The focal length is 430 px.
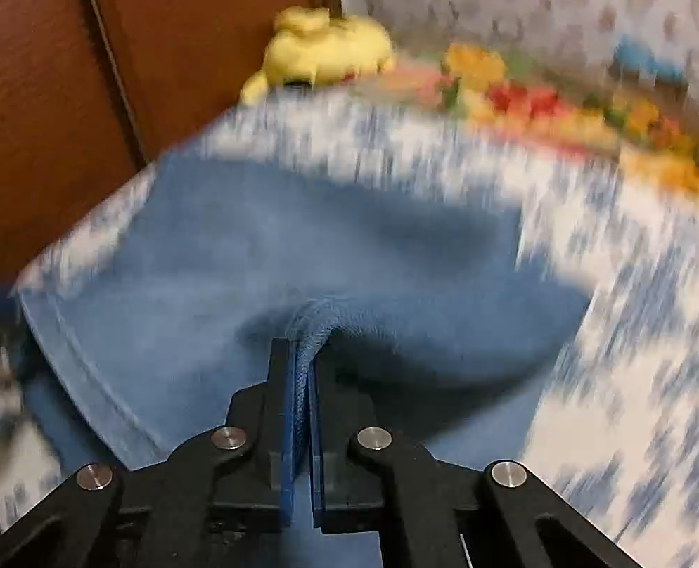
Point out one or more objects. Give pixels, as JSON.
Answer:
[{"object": "pants", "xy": [274, 242]}]

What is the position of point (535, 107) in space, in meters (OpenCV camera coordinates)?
(0.507, -0.453, 1.020)

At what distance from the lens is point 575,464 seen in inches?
8.92

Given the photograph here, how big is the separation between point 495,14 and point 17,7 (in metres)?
1.892

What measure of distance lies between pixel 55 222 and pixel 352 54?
80.8cm

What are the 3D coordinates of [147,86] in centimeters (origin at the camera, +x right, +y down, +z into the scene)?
(-39.7, -39.3, 73.8)

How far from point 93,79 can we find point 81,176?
0.625 ft

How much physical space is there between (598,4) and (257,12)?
1495 millimetres

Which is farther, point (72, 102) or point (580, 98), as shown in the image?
point (580, 98)

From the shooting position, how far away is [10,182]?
0.580 meters

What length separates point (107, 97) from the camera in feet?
2.255

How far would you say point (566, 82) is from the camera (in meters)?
1.127

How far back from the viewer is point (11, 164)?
569 millimetres

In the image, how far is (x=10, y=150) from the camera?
1.826ft

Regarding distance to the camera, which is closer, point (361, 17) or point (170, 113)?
point (170, 113)

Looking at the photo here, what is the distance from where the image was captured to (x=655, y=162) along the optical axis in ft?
2.786

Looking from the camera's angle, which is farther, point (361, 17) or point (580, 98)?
point (361, 17)

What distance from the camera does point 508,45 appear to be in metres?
1.736
